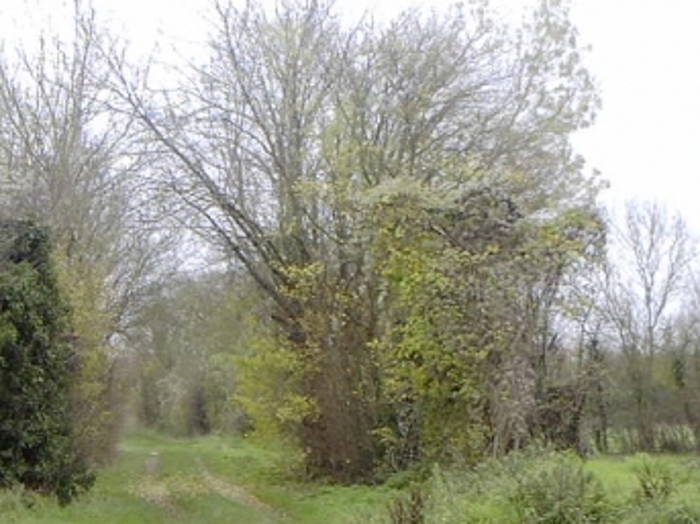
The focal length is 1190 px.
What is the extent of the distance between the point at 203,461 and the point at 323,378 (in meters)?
13.3

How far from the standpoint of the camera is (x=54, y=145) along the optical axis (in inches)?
1102

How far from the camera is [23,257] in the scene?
20185mm

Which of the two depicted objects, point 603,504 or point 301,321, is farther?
point 301,321

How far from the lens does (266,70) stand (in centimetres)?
2739

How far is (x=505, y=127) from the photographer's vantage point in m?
27.9

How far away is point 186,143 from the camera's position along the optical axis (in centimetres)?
2741

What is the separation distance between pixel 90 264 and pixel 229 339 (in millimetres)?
11134

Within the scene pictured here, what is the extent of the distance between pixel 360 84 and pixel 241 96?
8.86 ft

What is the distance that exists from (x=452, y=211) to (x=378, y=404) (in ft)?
17.6

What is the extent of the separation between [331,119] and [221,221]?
11.5 ft

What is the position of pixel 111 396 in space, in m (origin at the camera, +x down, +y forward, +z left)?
(3.56, 30.91, 6.32)

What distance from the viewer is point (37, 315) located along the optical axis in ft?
64.3

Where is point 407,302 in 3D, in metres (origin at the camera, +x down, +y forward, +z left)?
(0.74, 21.55, -1.01)

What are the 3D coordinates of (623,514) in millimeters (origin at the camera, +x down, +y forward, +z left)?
(2666, 12724, -2858)

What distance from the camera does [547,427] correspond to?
21454 mm

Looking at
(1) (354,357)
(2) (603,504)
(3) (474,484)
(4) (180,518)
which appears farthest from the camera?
(1) (354,357)

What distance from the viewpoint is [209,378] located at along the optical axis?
50637 millimetres

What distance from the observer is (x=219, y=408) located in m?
51.2

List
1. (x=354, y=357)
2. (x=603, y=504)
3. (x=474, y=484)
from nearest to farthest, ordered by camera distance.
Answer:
(x=603, y=504)
(x=474, y=484)
(x=354, y=357)

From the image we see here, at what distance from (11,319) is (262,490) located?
349 inches

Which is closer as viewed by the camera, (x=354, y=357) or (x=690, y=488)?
(x=690, y=488)

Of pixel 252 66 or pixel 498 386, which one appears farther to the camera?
pixel 252 66
